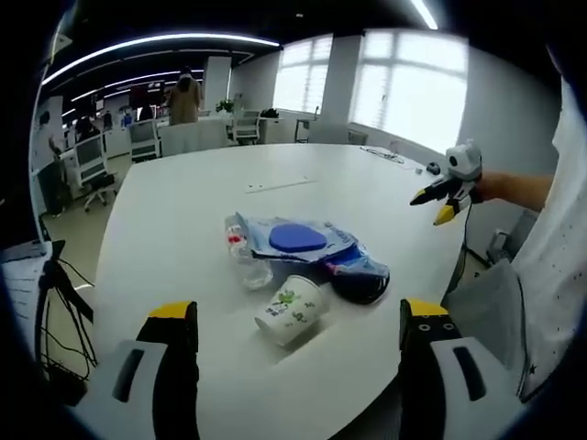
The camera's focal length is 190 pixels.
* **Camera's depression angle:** 33 degrees
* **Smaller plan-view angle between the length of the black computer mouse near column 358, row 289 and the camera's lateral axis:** 9 degrees
